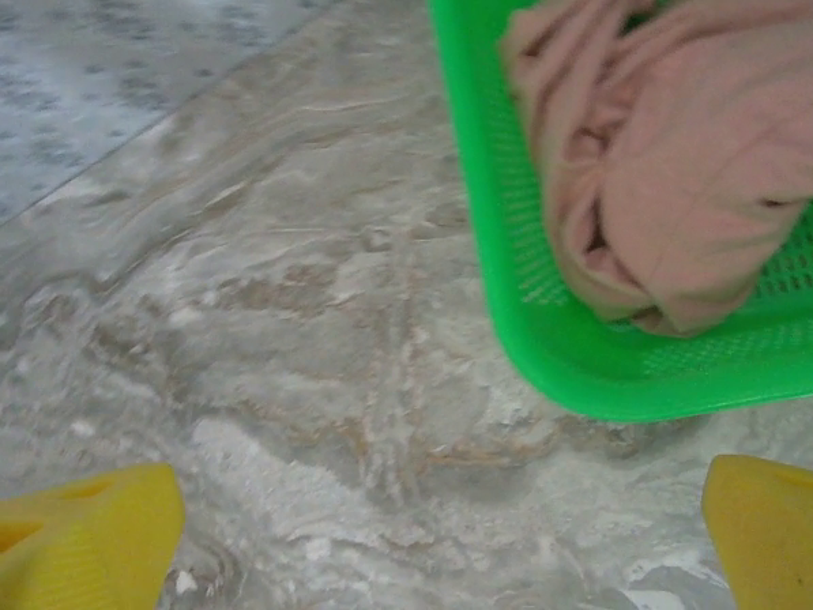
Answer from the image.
Scanning the image from right to left, would you reach the marble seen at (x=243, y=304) after or before the gripper?
after
To measure how far the marble is from the gripper, holding the tape's zero end at the marble, which way would the tape run as seen from the camera, left or right?
right
